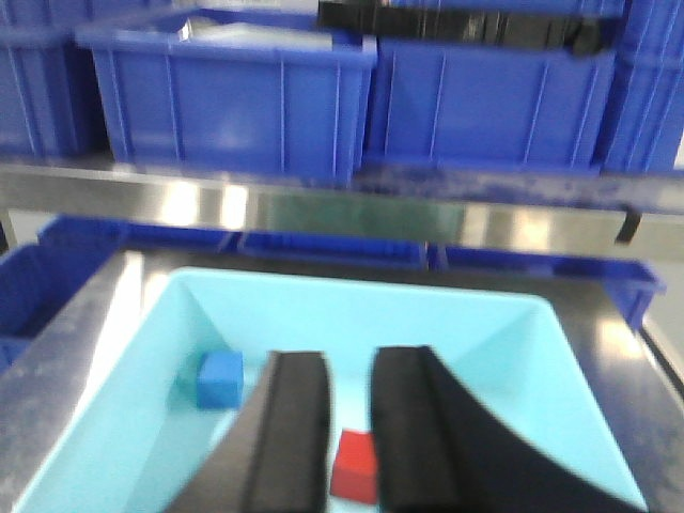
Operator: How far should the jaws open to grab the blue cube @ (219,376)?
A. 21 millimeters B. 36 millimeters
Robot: B. 36 millimeters
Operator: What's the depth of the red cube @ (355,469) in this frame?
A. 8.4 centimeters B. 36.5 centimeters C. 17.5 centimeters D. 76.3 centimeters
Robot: B. 36.5 centimeters
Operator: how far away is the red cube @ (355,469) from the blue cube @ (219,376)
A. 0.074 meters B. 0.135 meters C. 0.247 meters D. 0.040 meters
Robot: B. 0.135 meters
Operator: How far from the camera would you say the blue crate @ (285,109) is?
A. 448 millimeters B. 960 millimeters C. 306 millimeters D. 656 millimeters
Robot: D. 656 millimeters
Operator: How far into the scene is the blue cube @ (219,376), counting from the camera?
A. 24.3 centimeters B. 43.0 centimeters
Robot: B. 43.0 centimeters
